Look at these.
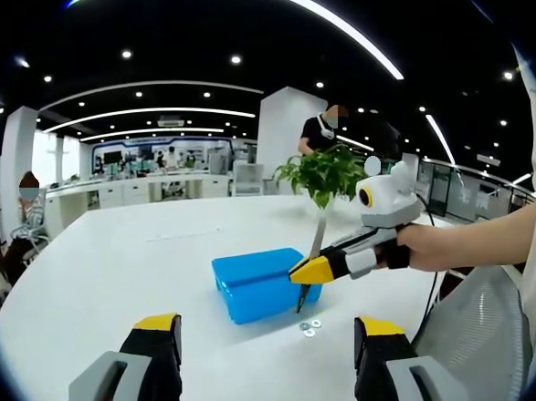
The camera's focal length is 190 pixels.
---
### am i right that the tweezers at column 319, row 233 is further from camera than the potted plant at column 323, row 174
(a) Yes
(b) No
(b)

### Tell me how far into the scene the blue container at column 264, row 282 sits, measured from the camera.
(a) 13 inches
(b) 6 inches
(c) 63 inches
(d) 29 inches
(a)

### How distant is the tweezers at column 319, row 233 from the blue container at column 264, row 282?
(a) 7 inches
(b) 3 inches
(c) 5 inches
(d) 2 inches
(a)

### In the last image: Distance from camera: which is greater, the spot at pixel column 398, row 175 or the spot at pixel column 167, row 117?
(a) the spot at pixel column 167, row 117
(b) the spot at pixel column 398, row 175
(a)

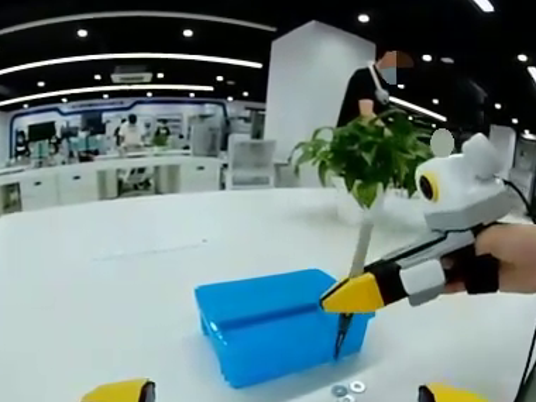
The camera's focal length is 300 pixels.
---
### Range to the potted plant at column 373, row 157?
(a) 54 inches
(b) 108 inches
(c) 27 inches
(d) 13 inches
(c)

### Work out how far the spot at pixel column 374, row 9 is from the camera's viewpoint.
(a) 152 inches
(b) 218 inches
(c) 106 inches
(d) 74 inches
(c)

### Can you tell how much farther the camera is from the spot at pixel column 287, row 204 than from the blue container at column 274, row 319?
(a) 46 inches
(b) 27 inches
(b)

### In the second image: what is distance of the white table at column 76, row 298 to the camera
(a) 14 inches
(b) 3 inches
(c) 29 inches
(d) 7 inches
(a)

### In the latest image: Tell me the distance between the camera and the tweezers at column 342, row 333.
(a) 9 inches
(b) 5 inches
(a)

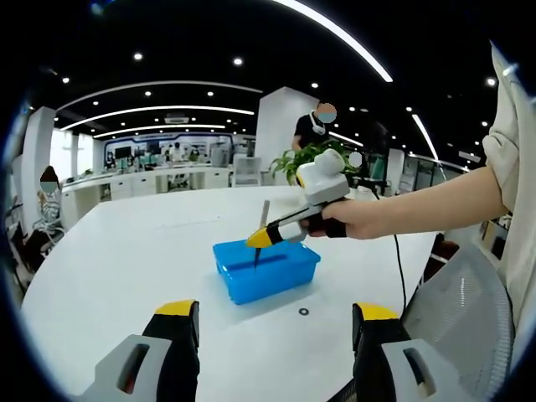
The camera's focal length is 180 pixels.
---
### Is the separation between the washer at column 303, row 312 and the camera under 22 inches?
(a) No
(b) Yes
(b)

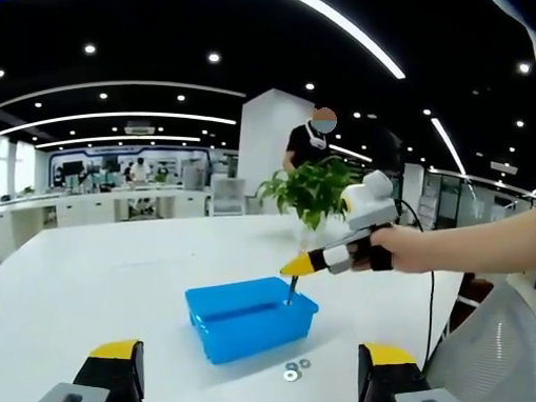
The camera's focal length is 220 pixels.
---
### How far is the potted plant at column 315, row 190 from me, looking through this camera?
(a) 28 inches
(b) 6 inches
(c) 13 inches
(a)

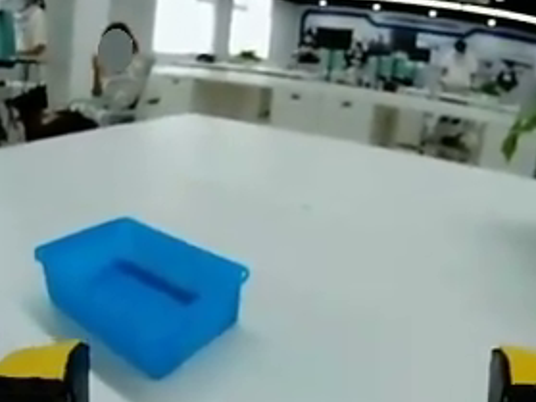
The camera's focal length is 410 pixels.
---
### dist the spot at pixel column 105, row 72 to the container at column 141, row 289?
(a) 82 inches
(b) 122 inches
(a)

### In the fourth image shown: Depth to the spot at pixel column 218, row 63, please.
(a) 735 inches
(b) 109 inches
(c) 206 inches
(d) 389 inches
(b)

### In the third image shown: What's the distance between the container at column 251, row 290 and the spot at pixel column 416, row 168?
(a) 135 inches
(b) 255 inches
(b)

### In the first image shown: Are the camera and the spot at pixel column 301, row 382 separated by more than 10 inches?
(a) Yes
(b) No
(b)

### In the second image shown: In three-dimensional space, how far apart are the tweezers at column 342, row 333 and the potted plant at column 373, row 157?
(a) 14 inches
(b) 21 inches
(b)

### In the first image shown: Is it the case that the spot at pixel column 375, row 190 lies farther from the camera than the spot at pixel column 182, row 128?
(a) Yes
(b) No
(b)

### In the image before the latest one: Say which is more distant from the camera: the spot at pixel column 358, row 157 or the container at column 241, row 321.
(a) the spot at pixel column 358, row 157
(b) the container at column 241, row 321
(a)

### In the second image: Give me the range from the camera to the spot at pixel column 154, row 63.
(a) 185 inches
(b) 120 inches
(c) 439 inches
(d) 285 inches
(a)

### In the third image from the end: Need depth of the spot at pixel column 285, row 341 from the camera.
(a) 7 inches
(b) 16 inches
(a)

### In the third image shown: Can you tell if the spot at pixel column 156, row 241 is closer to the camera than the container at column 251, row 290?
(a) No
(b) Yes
(a)

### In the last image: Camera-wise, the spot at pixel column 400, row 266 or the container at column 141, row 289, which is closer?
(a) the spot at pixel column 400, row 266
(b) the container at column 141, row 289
(b)

